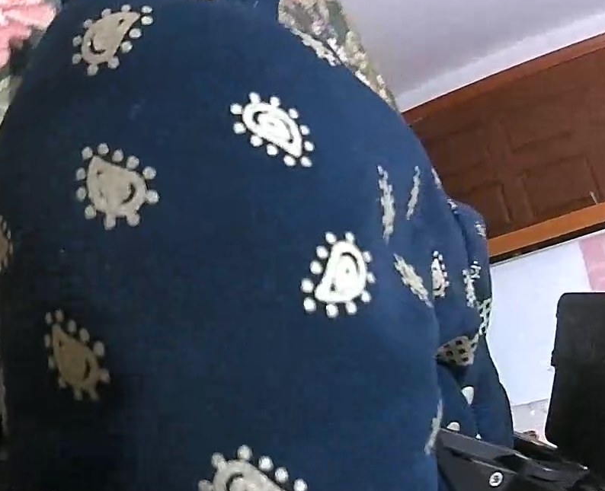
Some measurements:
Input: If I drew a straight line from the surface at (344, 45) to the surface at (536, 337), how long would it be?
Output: 42.3 inches
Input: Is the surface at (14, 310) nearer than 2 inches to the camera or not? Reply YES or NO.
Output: NO
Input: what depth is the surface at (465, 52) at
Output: 79.0 inches
